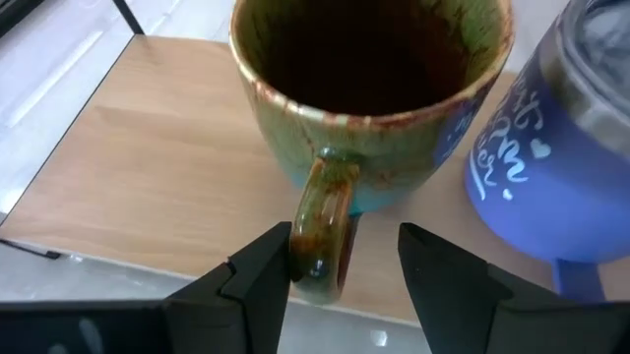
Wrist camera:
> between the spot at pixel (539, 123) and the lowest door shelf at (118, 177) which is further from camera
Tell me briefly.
I don't see the lowest door shelf anywhere in the frame.
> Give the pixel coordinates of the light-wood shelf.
(148, 197)
